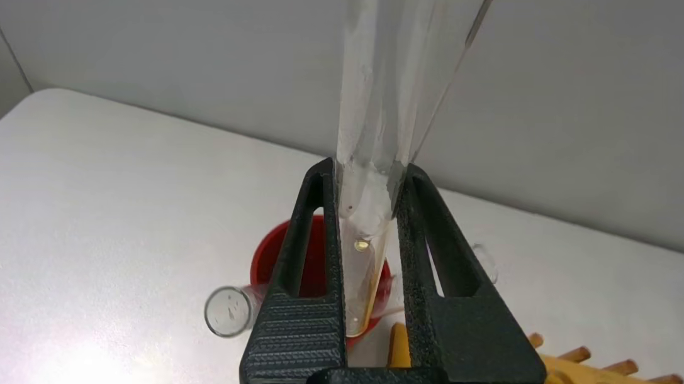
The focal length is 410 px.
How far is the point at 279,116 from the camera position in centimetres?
39.5

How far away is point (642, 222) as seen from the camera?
16.23 inches

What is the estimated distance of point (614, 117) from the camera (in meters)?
0.33

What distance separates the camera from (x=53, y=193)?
34.2 cm

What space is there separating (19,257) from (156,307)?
0.12 metres

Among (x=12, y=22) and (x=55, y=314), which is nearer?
(x=55, y=314)

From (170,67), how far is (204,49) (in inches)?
1.84

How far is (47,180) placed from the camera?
349 millimetres

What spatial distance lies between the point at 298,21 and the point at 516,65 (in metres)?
0.17

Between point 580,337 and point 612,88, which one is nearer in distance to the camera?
point 612,88

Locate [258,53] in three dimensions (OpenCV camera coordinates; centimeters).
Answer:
(-7.2, -12.0, 34.4)

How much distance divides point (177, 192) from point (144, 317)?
0.12 m

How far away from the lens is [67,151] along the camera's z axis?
0.37 metres

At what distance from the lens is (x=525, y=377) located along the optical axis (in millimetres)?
66

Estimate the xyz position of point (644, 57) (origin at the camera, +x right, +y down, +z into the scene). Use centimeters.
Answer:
(21.2, -9.5, 28.8)

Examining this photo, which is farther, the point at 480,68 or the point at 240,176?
the point at 240,176

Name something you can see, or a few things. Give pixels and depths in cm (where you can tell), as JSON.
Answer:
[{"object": "dark red cup", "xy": [268, 261]}, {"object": "wooden rack", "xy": [591, 383], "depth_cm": 22.9}, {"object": "clear test tube", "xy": [384, 75]}]

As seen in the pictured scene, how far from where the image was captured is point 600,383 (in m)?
0.23
